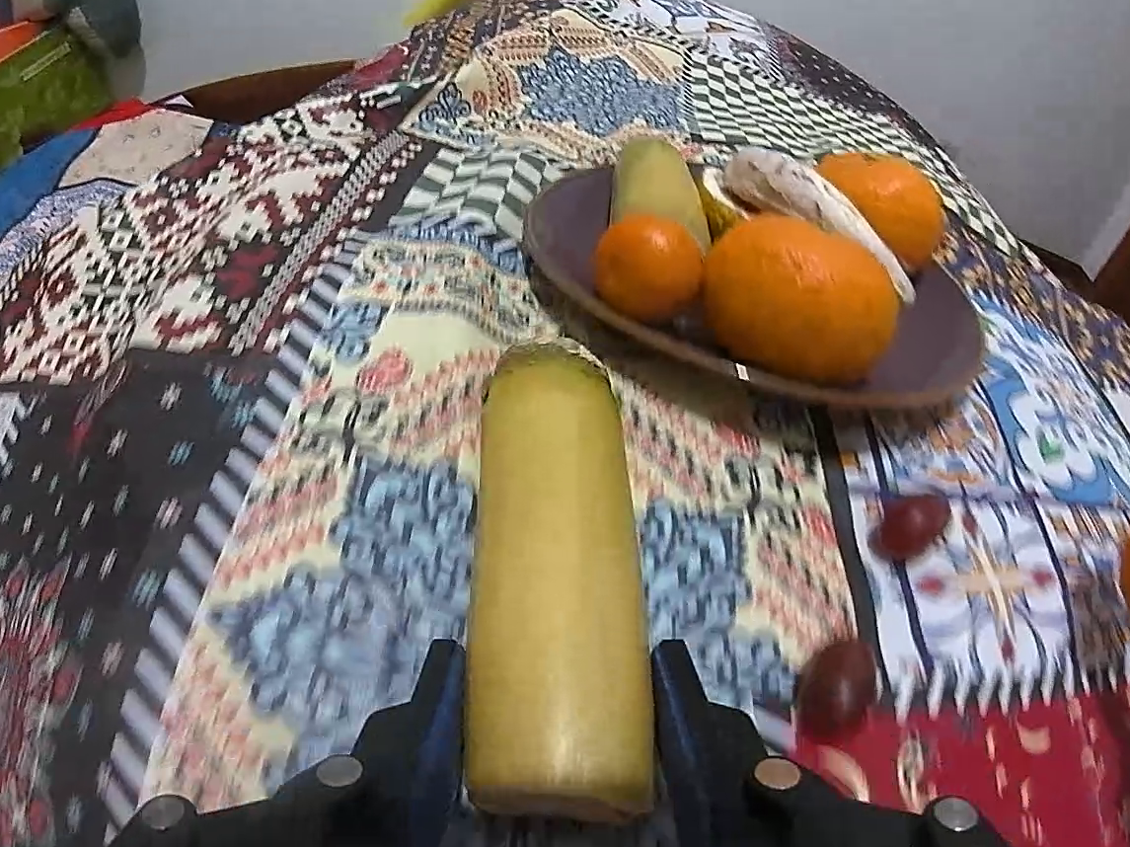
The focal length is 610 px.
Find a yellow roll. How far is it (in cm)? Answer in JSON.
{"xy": [558, 624], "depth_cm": 10.5}
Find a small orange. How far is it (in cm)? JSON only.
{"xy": [645, 258], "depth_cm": 16.0}
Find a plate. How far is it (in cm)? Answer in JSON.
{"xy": [931, 360], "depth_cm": 19.3}
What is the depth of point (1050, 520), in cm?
16.9
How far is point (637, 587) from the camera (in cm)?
12.0
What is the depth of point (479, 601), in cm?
11.5
